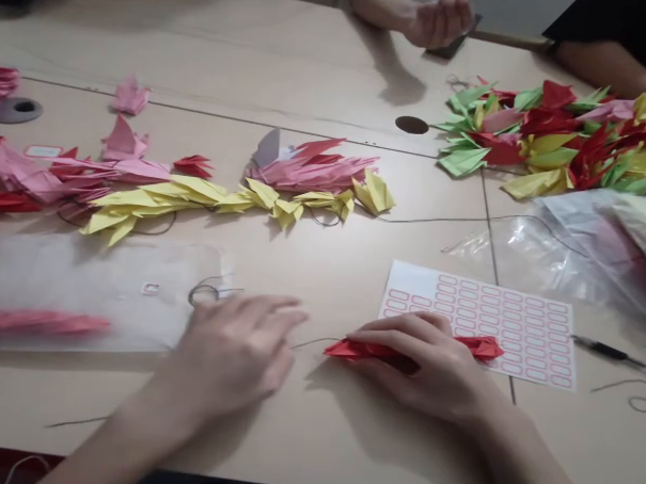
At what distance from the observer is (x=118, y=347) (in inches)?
9.49

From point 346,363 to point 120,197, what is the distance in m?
0.290

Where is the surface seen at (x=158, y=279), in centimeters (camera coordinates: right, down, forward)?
(-15.7, 4.8, 29.9)

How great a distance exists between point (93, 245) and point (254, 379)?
0.238m

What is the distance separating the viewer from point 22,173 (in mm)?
312

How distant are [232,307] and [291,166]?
9.36 inches

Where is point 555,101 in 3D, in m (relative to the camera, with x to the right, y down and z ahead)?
(0.335, -0.267, 0.573)

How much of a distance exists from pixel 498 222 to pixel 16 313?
1.718ft

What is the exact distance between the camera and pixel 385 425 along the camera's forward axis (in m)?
0.265

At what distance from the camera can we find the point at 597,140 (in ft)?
1.759

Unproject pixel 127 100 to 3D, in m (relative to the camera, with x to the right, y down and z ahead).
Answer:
(-0.247, -0.231, 0.423)

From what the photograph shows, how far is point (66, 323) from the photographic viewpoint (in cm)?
23.8

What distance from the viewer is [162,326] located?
0.874 ft

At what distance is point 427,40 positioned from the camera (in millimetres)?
585

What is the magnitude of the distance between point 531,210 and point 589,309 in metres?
0.178

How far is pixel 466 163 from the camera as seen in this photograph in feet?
1.637

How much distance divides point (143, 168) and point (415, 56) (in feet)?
1.987

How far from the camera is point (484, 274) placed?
0.400m
